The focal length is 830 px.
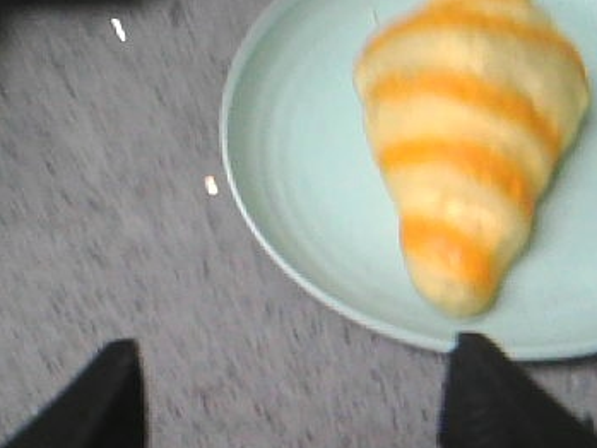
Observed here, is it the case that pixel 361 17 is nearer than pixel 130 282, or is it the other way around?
pixel 130 282

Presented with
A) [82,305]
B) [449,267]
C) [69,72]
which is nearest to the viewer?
[449,267]

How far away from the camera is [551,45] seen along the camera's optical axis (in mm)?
296

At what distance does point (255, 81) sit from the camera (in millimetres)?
333

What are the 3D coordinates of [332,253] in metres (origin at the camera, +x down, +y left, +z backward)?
(0.011, -0.012, -0.304)

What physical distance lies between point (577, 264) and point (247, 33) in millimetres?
177

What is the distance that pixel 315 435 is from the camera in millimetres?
276

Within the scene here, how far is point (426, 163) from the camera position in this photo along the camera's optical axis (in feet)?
0.926

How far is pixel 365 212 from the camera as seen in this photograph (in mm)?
314

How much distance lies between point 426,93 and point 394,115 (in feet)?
0.047

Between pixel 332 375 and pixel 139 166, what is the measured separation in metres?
0.121

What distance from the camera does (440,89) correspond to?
28.5 cm

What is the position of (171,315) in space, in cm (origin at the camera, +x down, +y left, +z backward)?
(3.3, 4.6, -30.4)

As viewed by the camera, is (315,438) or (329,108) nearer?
(315,438)

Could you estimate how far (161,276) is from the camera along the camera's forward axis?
0.313 meters

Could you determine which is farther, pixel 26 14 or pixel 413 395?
pixel 26 14

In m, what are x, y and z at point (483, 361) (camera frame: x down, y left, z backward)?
(0.017, -0.023, -0.107)

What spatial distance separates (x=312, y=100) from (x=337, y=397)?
0.125 m

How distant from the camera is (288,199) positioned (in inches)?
12.52

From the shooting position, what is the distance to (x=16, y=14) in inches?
15.81

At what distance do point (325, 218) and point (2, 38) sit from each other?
0.190 meters

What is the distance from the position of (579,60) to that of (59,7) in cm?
24.3

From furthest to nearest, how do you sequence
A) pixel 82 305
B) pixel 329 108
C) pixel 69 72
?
pixel 69 72, pixel 329 108, pixel 82 305
